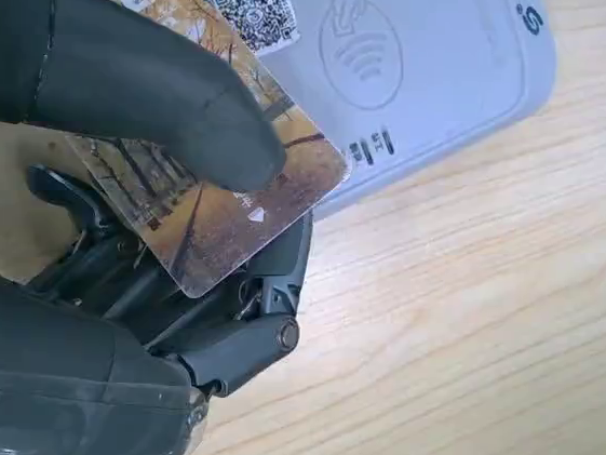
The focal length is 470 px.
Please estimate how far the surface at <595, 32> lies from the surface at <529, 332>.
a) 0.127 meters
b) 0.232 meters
a) 0.127 meters
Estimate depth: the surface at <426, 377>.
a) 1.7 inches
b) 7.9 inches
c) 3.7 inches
b) 7.9 inches
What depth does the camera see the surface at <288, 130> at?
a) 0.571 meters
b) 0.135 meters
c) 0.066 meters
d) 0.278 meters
b) 0.135 meters
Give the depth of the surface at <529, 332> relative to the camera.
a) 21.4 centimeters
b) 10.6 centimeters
a) 21.4 centimeters
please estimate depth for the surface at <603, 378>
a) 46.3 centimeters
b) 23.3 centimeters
b) 23.3 centimeters
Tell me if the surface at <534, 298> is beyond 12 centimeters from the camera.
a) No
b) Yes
b) Yes
